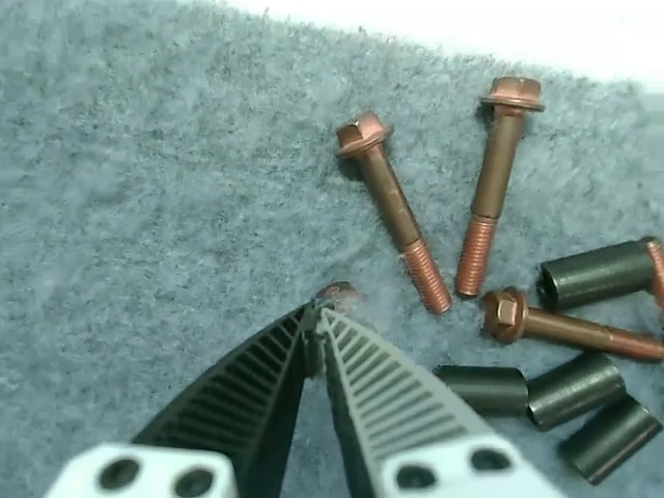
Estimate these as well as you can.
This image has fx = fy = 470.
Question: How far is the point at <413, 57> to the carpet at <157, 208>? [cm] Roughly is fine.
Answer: 10cm

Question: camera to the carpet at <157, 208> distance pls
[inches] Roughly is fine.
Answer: 6in

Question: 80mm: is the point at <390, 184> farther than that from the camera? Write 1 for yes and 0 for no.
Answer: 1

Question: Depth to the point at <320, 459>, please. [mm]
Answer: 183mm

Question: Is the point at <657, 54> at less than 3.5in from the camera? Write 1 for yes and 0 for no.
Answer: 0

